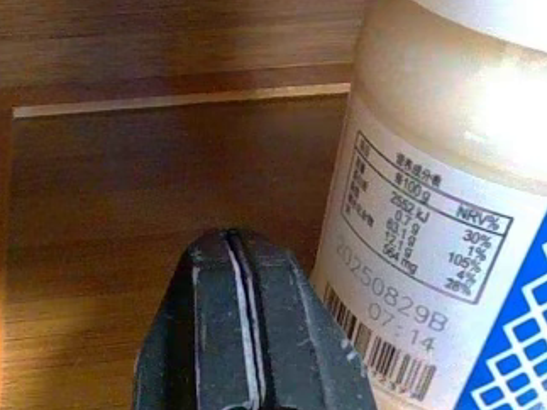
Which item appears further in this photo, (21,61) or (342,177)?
(21,61)

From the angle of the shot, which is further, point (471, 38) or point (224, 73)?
point (224, 73)

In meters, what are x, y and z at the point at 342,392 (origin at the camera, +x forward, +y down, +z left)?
(0.071, 0.020, -0.007)

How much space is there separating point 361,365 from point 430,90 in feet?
0.150

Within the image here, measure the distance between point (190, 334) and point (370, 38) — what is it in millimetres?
63

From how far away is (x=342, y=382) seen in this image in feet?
0.239

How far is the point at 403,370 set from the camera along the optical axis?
5.08 inches

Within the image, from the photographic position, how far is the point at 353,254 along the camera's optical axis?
126 mm

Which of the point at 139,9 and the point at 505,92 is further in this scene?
the point at 139,9

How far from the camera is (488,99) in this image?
0.099m

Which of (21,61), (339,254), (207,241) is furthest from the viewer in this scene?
(21,61)

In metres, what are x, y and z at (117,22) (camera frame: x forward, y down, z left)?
(0.249, -0.069, 0.059)

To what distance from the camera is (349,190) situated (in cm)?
12.4

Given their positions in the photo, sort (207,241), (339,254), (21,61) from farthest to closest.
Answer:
(21,61) → (339,254) → (207,241)

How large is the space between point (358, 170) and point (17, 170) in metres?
0.137

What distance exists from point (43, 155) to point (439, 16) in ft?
0.536

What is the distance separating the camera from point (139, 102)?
26.5 cm

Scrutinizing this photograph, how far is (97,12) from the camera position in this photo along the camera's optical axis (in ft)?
0.803

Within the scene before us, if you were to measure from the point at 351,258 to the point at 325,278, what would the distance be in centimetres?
1.3

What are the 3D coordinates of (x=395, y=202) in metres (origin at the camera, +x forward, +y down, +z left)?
(0.114, 0.000, -0.020)

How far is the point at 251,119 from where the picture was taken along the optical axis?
27.0 cm

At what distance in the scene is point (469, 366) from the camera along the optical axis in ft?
0.405

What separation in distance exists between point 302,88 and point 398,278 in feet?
0.571
